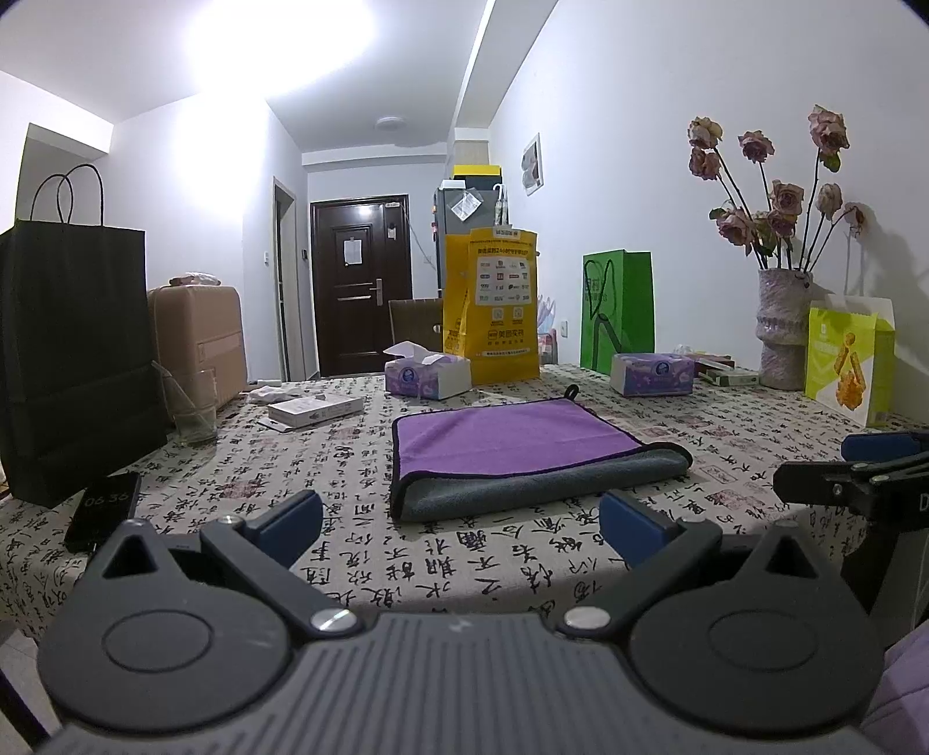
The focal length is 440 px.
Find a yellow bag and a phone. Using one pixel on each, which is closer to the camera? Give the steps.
Yellow bag: pixel (488, 299), depth ~ 81.9 cm
Phone: pixel (108, 502), depth ~ 32.9 cm
Comparison: 32.9 < 81.9
Closer: phone
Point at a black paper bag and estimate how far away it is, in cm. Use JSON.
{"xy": [111, 415], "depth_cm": 42.7}
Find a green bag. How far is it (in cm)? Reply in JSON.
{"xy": [617, 299], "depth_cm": 86.5}
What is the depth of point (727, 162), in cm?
89.3
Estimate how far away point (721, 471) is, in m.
0.398
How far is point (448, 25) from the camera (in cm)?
213.1
